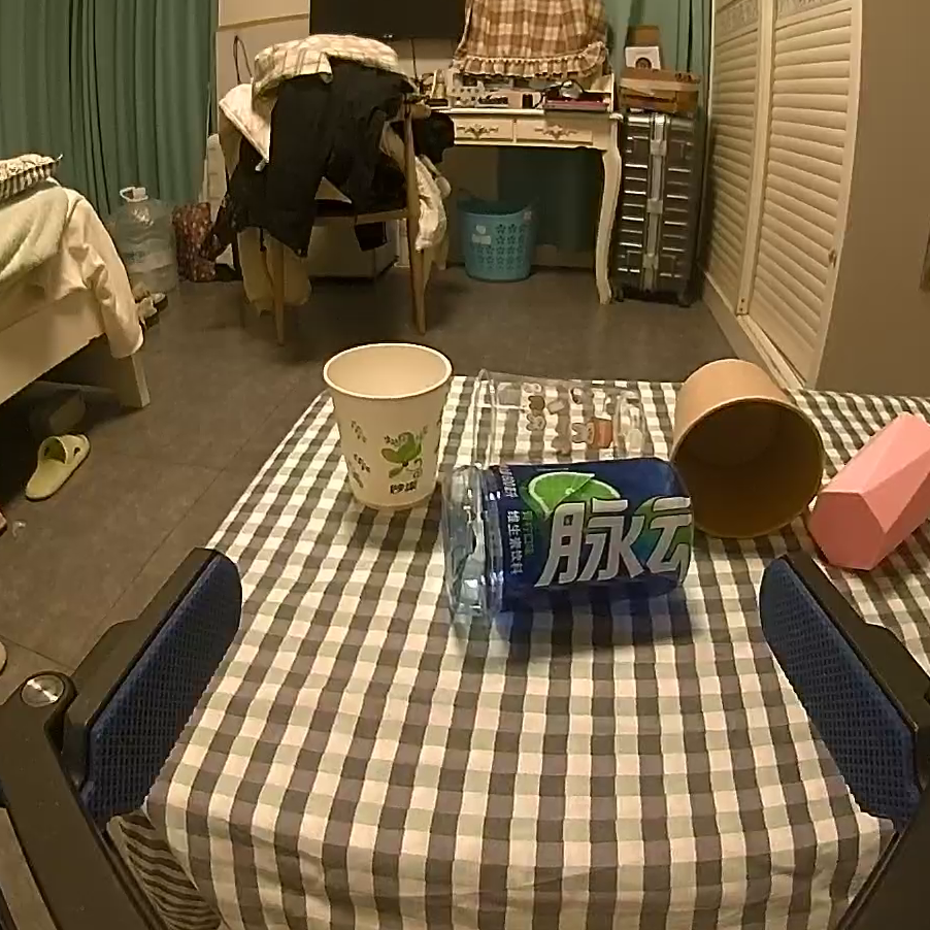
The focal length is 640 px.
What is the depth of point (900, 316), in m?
1.100
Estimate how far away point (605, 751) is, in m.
0.211
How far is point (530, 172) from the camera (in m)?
2.500
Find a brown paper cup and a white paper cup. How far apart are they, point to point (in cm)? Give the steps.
Brown paper cup: pixel (749, 459), depth ≈ 37.0 cm
White paper cup: pixel (382, 411), depth ≈ 32.1 cm
Offset across the image ≈ 21.7 cm
Depth offset = 37.0 - 32.1 = 4.9 cm
Distance = √(offset across the image² + depth offset²) = √(21.7² + 4.9²) = 22.2 cm
